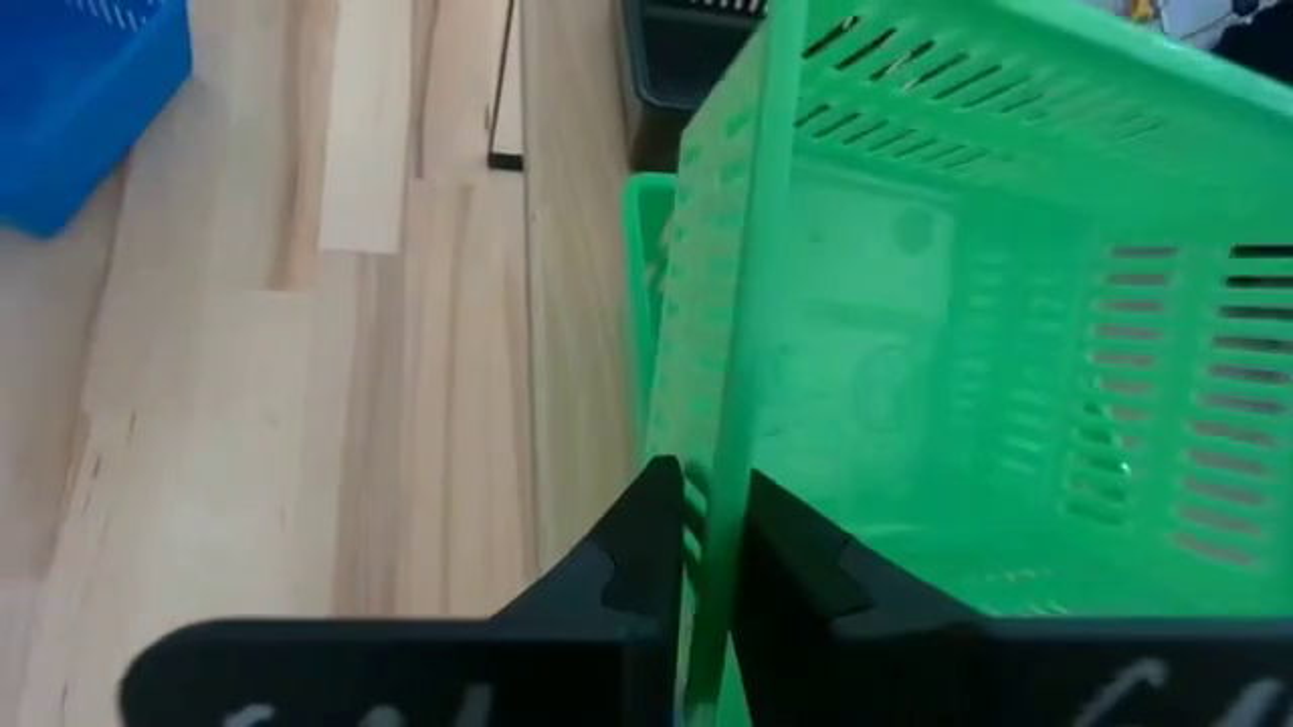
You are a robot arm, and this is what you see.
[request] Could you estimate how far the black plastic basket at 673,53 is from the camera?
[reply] 0.276 m.
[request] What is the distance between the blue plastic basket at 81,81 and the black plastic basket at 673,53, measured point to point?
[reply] 0.320 m.
